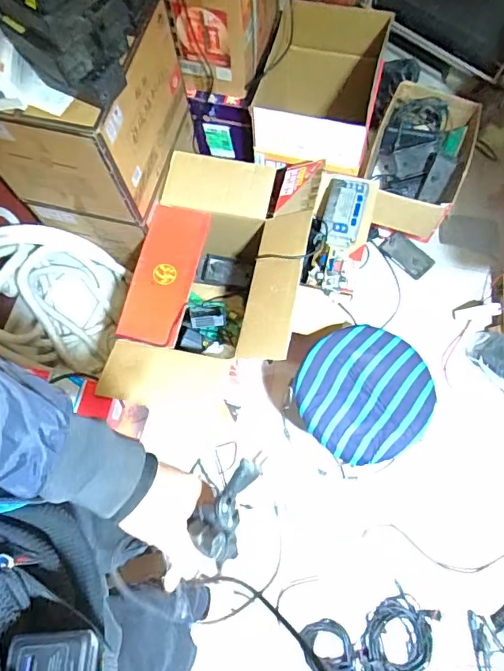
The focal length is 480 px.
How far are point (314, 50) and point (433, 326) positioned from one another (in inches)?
32.68

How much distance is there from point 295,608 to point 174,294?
801 millimetres

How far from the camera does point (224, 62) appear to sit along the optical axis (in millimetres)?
1163

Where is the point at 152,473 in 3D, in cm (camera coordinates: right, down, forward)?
(-8.4, 11.6, 40.5)

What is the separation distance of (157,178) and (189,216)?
0.397 ft

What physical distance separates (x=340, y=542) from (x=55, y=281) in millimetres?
1073

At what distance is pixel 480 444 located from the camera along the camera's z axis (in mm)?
1254

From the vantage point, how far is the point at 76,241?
1.316m

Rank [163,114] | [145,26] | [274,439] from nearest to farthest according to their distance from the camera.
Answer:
1. [145,26]
2. [163,114]
3. [274,439]

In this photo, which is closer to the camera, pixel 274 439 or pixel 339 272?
pixel 339 272

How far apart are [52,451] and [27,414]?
0.108 ft

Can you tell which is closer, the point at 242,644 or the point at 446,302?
the point at 242,644

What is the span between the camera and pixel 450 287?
4.490ft

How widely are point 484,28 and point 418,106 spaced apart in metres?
0.240

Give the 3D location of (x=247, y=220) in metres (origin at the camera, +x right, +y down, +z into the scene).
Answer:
(-0.011, -0.295, 1.233)

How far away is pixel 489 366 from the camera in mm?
1231

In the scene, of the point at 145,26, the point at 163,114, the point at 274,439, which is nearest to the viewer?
the point at 145,26

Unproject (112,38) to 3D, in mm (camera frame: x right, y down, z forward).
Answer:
(-254, -541, 873)

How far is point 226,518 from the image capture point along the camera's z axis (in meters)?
0.388

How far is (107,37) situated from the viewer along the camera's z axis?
2.831ft

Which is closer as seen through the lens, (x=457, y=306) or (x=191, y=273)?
(x=191, y=273)

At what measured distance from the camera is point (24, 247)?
1271 mm

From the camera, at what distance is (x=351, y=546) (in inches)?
45.84
